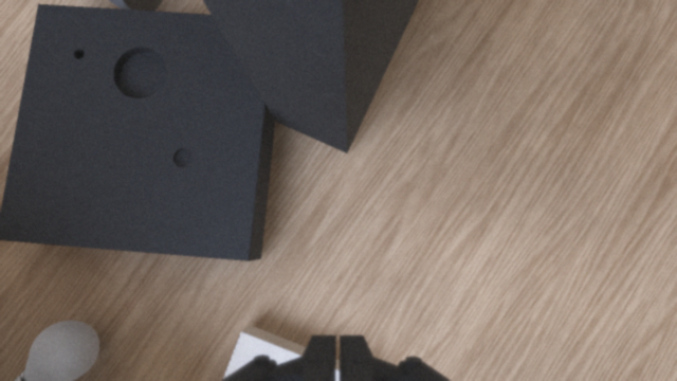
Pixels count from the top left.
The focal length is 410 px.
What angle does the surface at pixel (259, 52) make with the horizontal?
about 90 deg
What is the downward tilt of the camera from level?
about 83 deg
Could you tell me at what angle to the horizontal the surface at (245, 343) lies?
about 0 deg
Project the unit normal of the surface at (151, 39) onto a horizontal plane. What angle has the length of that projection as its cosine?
about 90 deg
